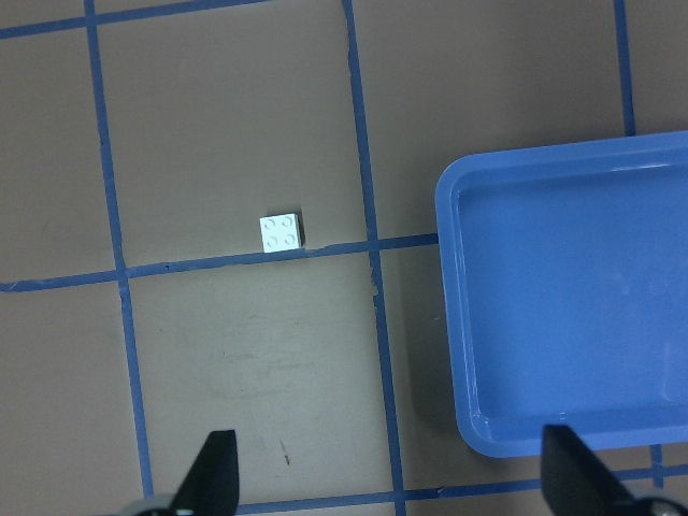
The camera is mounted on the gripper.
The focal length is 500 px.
What's the z-distance of pixel (289, 399) from the camera?

about 0.474 m

Distance of pixel (655, 22) from the lens?

about 0.445 m

Check whether the distance from the camera to pixel (591, 172) is below 0.7 m.

yes

Between pixel (289, 399) and pixel (655, 22), what's the distance?

about 0.480 m

Say the depth of pixel (281, 213).

about 0.467 m

